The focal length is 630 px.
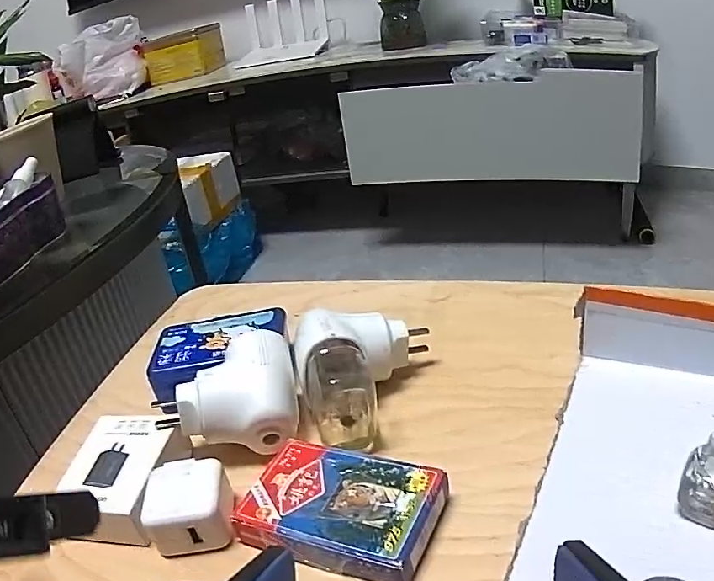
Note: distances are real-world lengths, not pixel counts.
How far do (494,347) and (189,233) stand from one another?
55.5 centimetres

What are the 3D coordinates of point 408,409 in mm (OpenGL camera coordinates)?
(29, -69, -358)

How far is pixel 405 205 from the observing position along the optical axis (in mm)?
1678

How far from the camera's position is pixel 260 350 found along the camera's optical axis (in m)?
0.337

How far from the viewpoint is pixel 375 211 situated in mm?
1677

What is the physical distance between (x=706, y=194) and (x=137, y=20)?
1663mm

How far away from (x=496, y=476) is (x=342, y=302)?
21.8 centimetres

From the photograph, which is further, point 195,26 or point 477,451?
point 195,26

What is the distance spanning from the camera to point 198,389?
1.073 feet

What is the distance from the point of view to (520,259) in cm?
134.5

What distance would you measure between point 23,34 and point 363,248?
58.80 inches

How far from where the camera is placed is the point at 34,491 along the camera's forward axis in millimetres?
344

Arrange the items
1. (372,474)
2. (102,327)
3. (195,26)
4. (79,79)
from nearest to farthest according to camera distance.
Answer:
(372,474)
(102,327)
(79,79)
(195,26)

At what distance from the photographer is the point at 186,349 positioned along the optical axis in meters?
0.393

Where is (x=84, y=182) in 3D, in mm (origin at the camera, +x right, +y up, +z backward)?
(-359, 154, -769)

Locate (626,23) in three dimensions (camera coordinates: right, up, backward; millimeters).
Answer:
(605, 659, -1299)

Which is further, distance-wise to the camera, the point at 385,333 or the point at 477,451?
the point at 385,333

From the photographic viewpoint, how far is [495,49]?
1.255 metres

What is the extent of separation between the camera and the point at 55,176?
0.690 m

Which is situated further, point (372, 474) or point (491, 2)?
point (491, 2)

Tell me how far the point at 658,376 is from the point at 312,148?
1274 mm

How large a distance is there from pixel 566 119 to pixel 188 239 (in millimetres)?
766

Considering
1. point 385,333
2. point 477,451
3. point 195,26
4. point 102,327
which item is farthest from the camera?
point 195,26
